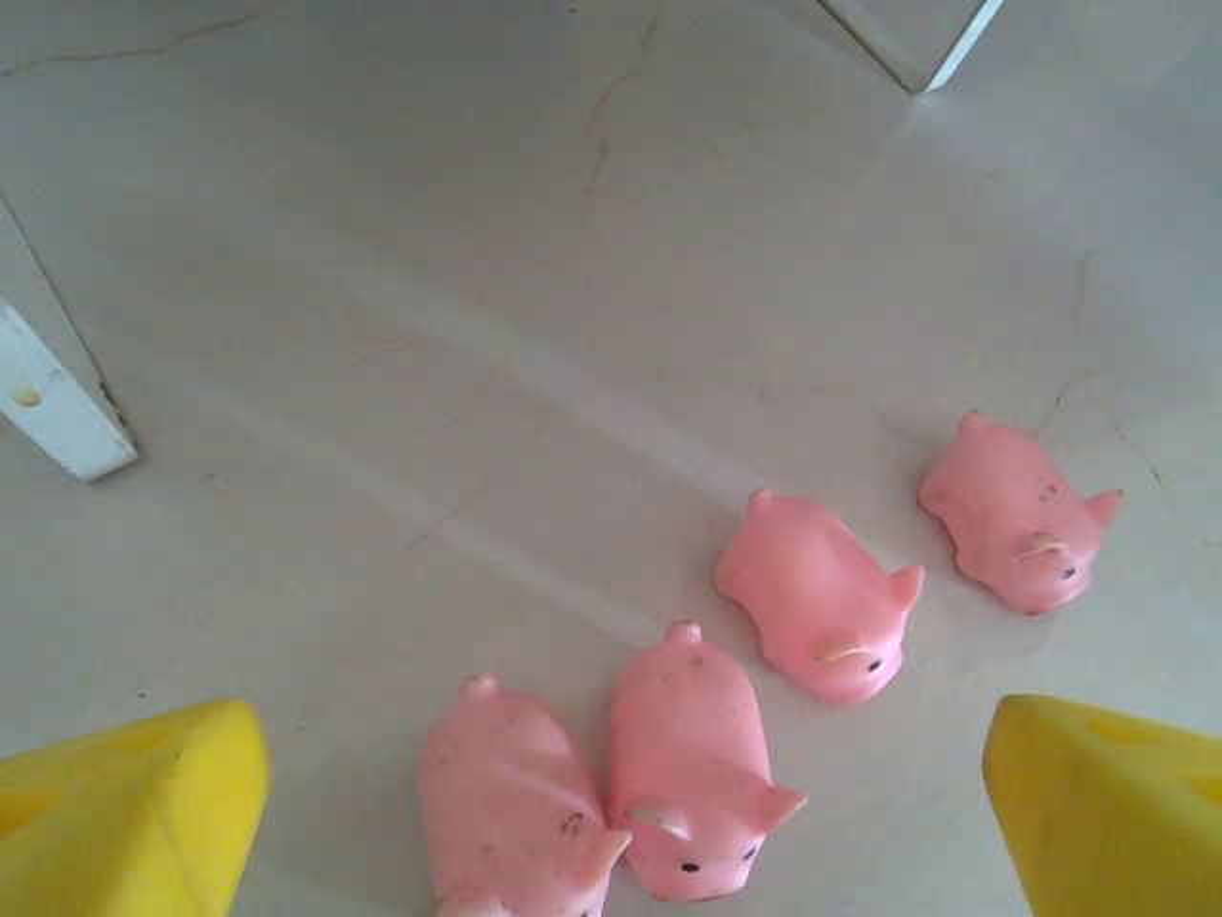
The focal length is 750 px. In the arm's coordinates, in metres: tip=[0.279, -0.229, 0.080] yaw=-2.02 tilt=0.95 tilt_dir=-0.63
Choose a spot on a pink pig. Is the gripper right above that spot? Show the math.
Pink pig: at (697, 801)
Spot straight below the gripper: (569, 767)
Offset right in the image: about 0.023 m
Offset up in the image: about -0.006 m
Image right, in the arm's axes = (cos(yaw), sin(yaw)) = (cos(-2.02), sin(-2.02)) = (-0.434, -0.901)
Image up, in the arm's axes = (-sin(yaw), cos(yaw)) = (0.901, -0.434)
Move = offset right * image right + offset up * image up = 0.023 * (-0.434, -0.901) + (-0.006) * (0.901, -0.434) = (-0.015, -0.018) m
Target = tip + move = (0.279, -0.229) + (-0.015, -0.018) = (0.264, -0.247) m
Length of the move = sqrt((-0.015)^2 + (-0.018)^2) = 0.023 m
Lined up (within 0.02 m)? 0.023 >= 0.02, so no
